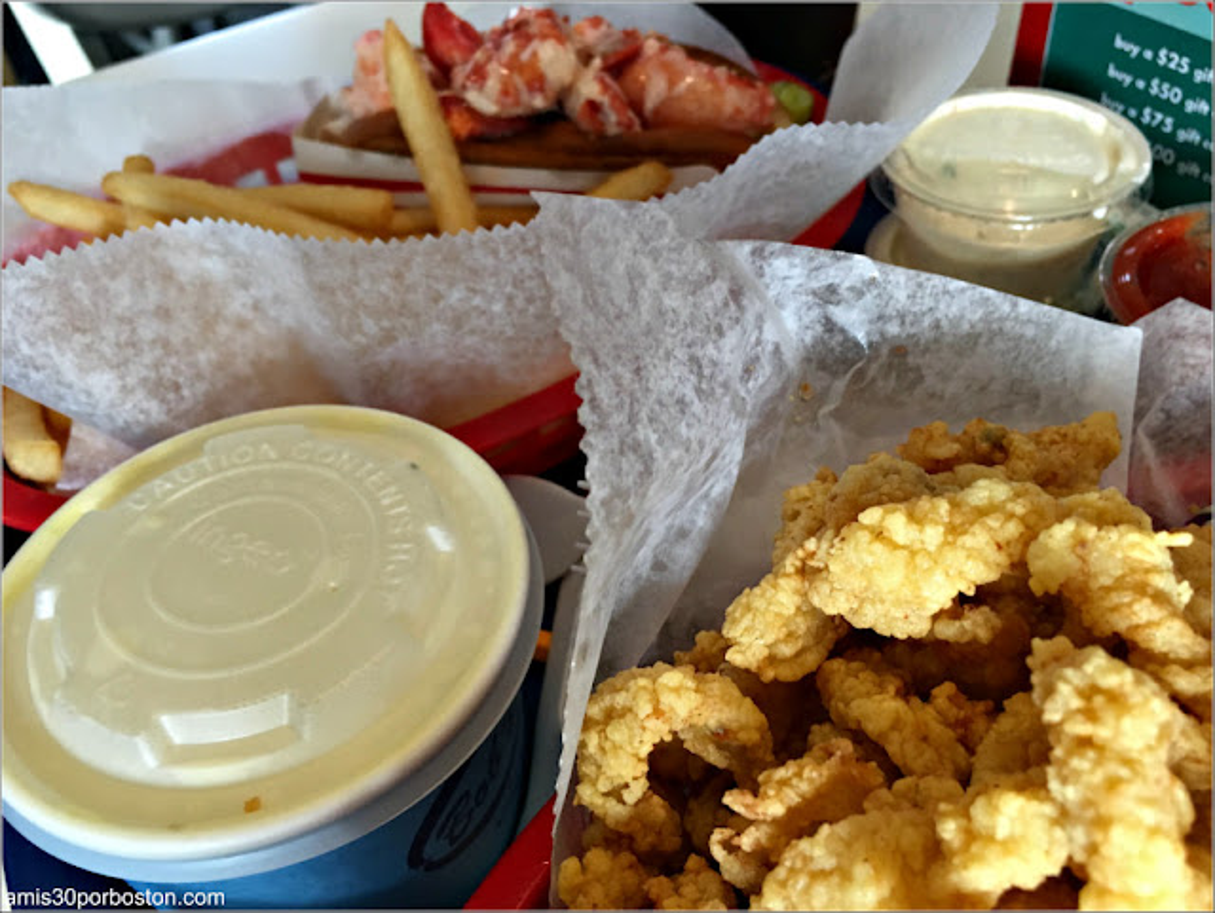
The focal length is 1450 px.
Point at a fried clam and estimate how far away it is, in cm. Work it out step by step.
Position in the image: (925, 555)
Endpoints: (811, 602), (1052, 500)
Size in pixels = sqrt((1052 - 811)^2 + (602 - 500)^2) = 262 px
Actual size: about 4.8 cm
Depth = focal length * actual size / size in pixels = 1450 * 4.8 / 262 = 26.6 cm
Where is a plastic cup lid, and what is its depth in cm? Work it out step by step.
Position in the image: (1022, 156)
Endpoints: (887, 158), (1151, 154)
Size in pixels = sqrt((1151 - 887)^2 + (158 - 154)^2) = 264 px
Actual size: about 7.6 cm
Depth = focal length * actual size / size in pixels = 1450 * 7.6 / 264 = 41.7 cm
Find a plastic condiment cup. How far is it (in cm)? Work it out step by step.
Position in the image: (1012, 192)
Endpoints: (891, 207), (1149, 173)
Size in pixels = sqrt((1149 - 891)^2 + (207 - 173)^2) = 260 px
Actual size: about 7.4 cm
Depth = focal length * actual size / size in pixels = 1450 * 7.4 / 260 = 41.3 cm
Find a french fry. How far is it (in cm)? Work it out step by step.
Position in the image: (215, 204)
Endpoints: (103, 181), (361, 236)
Size in pixels = sqrt((361 - 103)^2 + (236 - 181)^2) = 264 px
Actual size: about 7.6 cm
Depth = focal length * actual size / size in pixels = 1450 * 7.6 / 264 = 41.7 cm
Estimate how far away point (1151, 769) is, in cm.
23.0
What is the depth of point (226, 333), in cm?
38.9
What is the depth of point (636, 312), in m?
0.313
